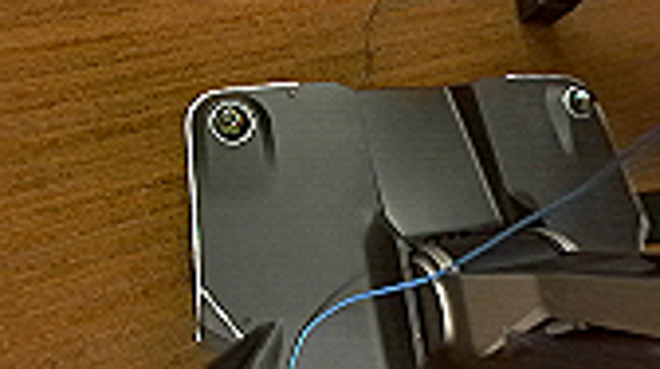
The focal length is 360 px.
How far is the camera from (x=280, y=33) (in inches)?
28.20

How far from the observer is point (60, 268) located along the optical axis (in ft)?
1.824

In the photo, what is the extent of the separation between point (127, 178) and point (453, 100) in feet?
1.694

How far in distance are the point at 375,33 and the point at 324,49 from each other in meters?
0.131

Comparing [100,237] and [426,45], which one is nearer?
[100,237]

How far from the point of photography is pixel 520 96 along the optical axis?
565mm

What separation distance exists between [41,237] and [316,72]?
524 millimetres

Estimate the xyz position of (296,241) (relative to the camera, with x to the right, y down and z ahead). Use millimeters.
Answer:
(-39, 68, 424)

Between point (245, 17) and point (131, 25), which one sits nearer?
point (131, 25)

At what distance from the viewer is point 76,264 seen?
0.537 meters

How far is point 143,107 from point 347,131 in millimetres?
323

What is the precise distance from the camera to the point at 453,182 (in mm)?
528

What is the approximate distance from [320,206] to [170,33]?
50.6cm

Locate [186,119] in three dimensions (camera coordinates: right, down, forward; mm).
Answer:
(-185, -84, 460)

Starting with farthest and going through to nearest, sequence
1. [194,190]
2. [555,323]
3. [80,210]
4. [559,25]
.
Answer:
[559,25], [80,210], [194,190], [555,323]

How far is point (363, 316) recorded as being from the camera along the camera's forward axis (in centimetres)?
40.5

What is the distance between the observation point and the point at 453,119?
568 mm

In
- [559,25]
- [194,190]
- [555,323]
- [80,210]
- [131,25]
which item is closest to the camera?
[555,323]

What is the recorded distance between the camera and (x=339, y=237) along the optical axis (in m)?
0.432

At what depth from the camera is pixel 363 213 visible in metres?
0.446

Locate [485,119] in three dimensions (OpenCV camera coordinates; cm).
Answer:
(23.5, -9.9, 54.0)

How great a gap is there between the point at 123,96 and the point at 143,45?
196 mm

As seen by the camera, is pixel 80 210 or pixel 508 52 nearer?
pixel 80 210
